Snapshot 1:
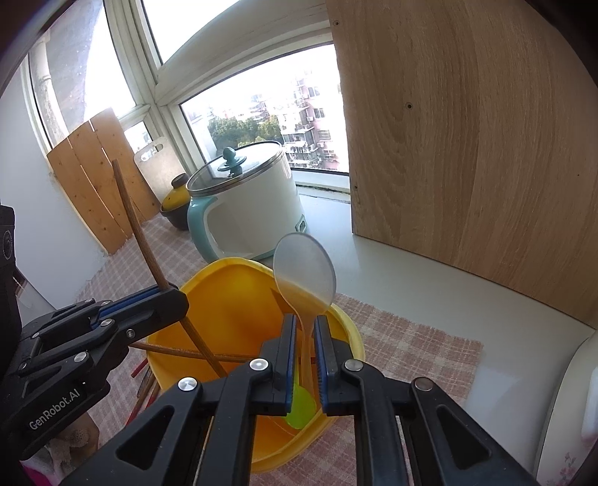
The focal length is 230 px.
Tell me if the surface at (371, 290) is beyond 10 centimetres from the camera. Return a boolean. true
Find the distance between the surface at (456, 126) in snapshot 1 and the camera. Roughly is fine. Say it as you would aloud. seventeen centimetres
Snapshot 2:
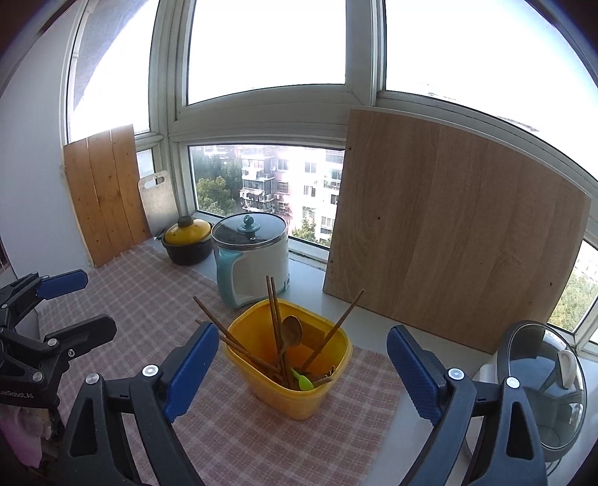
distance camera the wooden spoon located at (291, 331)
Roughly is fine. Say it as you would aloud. twenty-nine centimetres
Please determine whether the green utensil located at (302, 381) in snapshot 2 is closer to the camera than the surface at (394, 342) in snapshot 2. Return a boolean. false
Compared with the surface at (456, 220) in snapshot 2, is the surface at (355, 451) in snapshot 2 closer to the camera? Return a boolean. true
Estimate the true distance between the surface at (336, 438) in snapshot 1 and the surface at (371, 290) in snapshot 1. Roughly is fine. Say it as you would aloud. nineteen centimetres
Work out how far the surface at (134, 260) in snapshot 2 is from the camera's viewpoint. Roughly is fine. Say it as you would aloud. sixty-two centimetres
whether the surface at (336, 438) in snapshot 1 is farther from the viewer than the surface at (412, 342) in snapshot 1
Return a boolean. false
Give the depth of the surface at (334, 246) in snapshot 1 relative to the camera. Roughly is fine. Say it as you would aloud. thirty-seven centimetres
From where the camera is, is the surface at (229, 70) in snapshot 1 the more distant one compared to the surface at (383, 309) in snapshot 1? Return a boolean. true
